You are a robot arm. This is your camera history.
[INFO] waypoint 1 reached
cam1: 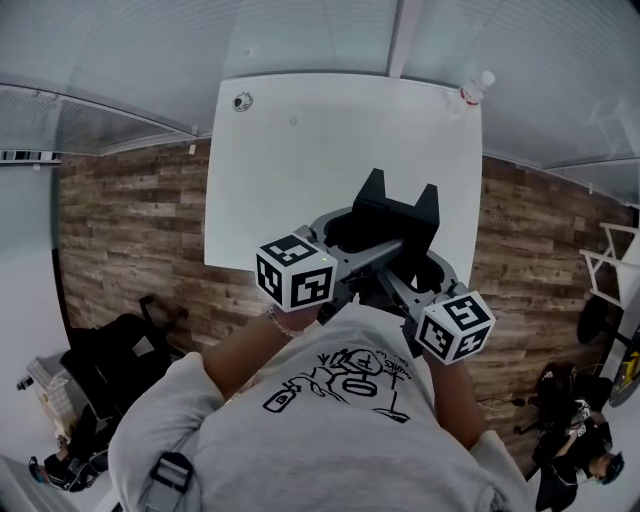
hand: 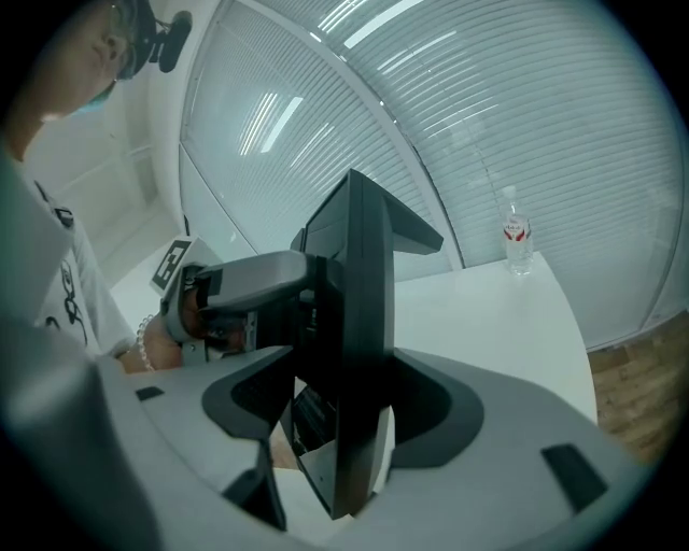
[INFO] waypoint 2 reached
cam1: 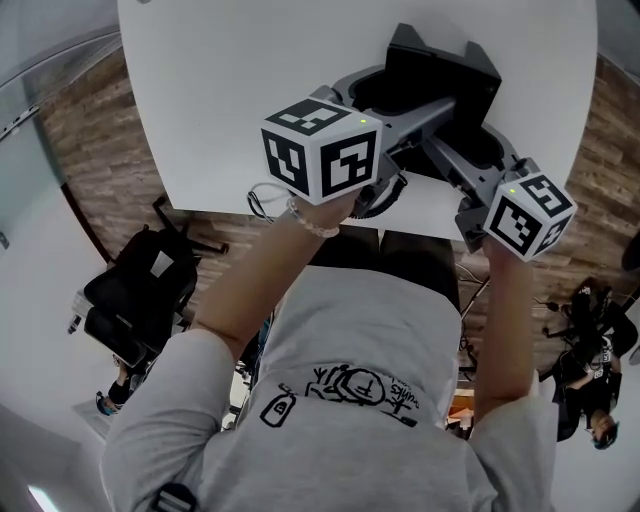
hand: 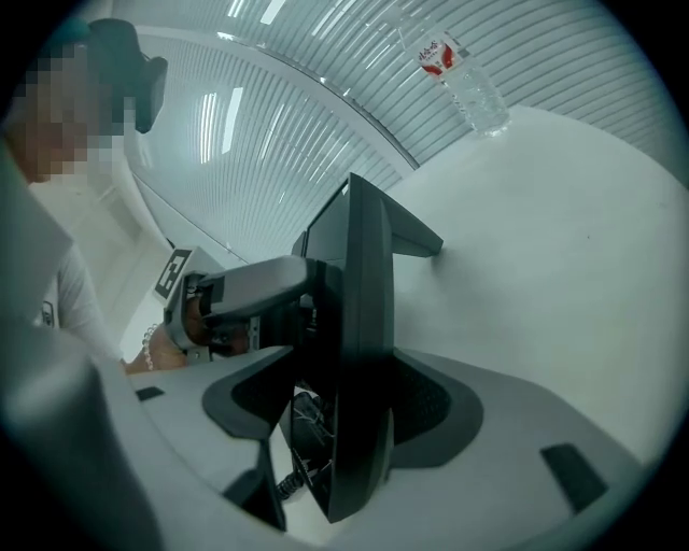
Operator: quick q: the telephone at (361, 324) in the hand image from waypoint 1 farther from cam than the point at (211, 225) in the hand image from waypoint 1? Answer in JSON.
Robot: {"result": false}
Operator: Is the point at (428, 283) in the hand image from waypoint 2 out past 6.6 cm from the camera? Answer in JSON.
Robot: {"result": true}
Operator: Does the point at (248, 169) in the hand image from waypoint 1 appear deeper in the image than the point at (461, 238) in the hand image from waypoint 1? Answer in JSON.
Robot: {"result": true}
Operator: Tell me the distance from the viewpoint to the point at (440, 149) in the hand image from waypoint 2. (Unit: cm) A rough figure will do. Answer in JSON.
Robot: {"result_cm": 26}
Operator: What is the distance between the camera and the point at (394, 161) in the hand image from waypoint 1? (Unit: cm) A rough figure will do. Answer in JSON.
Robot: {"result_cm": 40}
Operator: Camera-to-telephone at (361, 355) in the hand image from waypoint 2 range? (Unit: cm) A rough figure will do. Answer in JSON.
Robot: {"result_cm": 9}
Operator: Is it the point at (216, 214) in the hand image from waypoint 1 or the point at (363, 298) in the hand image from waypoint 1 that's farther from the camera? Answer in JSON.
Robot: {"result": "point at (216, 214) in the hand image from waypoint 1"}
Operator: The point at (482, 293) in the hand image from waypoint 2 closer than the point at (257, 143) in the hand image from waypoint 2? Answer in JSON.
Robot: {"result": true}
